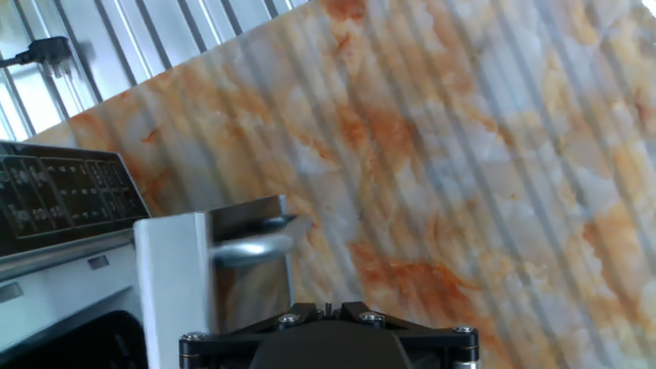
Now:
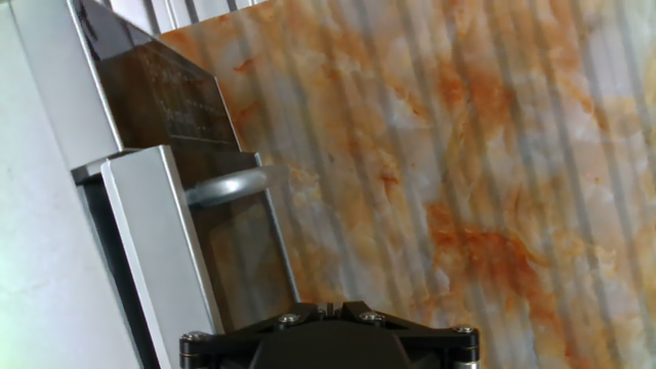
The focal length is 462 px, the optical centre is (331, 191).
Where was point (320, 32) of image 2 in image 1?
[218, 93]
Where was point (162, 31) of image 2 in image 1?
[70, 115]
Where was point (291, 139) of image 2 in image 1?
[206, 200]
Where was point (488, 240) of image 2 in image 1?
[414, 271]
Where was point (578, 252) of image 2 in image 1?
[507, 271]
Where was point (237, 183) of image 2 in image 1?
moved
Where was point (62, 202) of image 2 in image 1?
out of view
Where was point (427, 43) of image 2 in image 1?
[323, 89]
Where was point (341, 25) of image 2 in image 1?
[238, 84]
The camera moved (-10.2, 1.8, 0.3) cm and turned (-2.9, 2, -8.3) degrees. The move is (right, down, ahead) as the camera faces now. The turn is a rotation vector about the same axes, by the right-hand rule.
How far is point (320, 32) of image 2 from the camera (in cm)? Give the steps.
Match in image 1: (218, 93)
Lens distortion: small
Corrected for the turn = (218, 93) rotated by (2.9, -2, 8.3) degrees = (217, 50)
Parallax in x = 217 - 320 = -103 px
Pixels from centre = 217 - 331 = -114 px
Depth = (focal length × move right - pixels from centre × move ahead) / parallax = (462 × (-10.2) - (-114) × 0.3) / (-103) = (-4712.4 - (-34.2)) / (-103) = -4678.2 / (-103) = 45.4 cm
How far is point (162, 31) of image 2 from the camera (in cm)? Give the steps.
Match in image 1: (70, 115)
Lens distortion: small
Corrected for the turn = (70, 115) rotated by (2.9, -2, 8.3) degrees = (61, 50)
Parallax in x = 61 - 162 = -101 px
Pixels from centre = 61 - 331 = -270 px
Depth = (focal length × move right - pixels from centre × move ahead) / parallax = (462 × (-10.2) - (-270) × 0.3) / (-101) = (-4712.4 - (-81)) / (-101) = -4631.4 / (-101) = 45.9 cm
